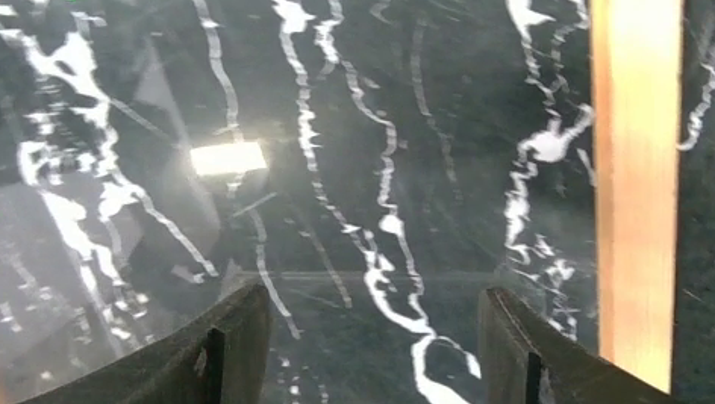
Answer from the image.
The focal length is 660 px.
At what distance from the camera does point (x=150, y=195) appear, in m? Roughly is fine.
Maybe 0.25 m.
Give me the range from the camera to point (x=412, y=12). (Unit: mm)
Around 176 mm.
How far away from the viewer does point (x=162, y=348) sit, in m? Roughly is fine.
About 0.10 m.
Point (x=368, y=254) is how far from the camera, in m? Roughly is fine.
Approximately 0.22 m.
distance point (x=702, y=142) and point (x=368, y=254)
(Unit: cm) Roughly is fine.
Around 11 cm.
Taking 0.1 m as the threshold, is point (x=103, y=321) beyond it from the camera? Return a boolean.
true
